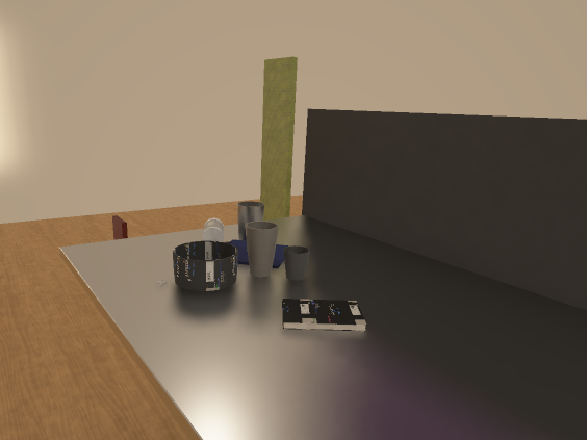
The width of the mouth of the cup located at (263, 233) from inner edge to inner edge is 81 millimetres.
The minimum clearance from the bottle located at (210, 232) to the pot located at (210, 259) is 189 millimetres.
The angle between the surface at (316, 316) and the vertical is 90 deg.
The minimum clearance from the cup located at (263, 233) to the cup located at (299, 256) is 23 millimetres.
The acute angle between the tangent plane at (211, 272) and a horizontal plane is 88 deg.
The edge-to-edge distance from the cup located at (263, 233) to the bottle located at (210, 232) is 218 millimetres.
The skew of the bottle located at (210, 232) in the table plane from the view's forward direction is 9 deg.
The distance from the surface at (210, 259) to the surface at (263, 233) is 191 millimetres.
